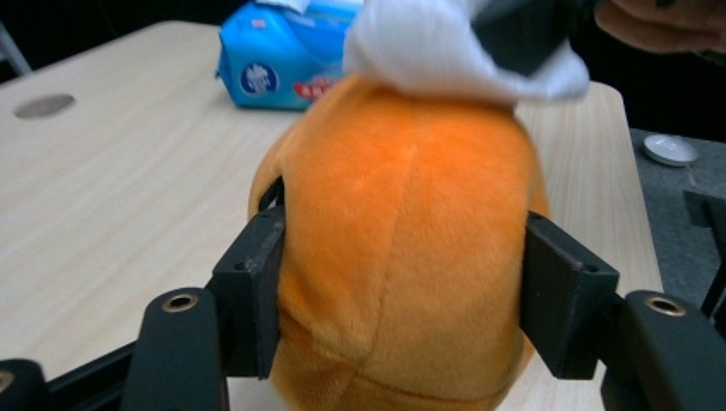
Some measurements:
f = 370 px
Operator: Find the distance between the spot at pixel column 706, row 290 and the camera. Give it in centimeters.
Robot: About 95.0cm from the camera.
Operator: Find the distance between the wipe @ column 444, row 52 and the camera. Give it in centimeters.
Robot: About 8.4cm from the camera.
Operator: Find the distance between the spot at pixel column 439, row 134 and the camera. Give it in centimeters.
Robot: About 9.3cm from the camera.
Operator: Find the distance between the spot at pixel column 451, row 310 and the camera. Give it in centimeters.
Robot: About 7.2cm from the camera.
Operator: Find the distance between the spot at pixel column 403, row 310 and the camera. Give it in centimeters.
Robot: About 7.1cm from the camera.
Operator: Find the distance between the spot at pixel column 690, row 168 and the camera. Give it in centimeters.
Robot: About 130.5cm from the camera.
